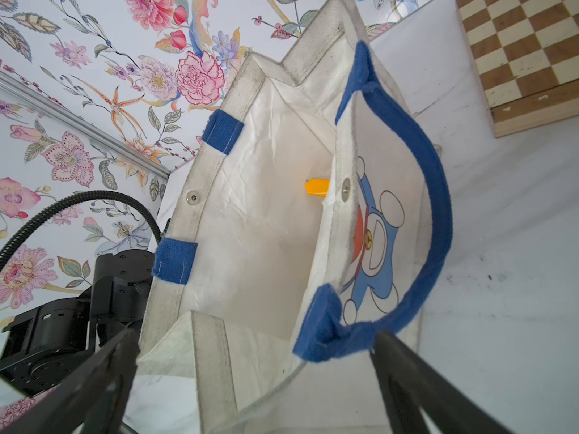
Relative to the gripper, the chessboard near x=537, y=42 is on the right.
The along-axis distance from the fingertips to the chessboard works out to 249 mm.
In the eye-in-hand camera, the up/down gap between the gripper's aim and the chessboard is 120 mm up.
